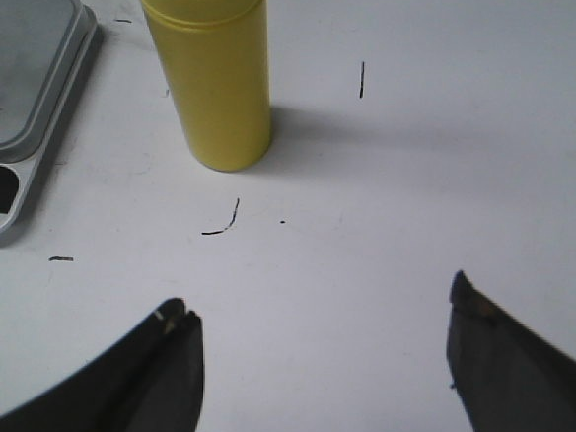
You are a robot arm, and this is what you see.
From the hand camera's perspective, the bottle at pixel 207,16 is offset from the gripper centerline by 7 cm up.
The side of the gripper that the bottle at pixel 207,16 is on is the left.
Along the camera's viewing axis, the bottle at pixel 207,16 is 23 cm out.
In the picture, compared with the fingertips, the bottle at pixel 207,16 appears higher.
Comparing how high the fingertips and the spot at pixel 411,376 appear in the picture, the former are higher.
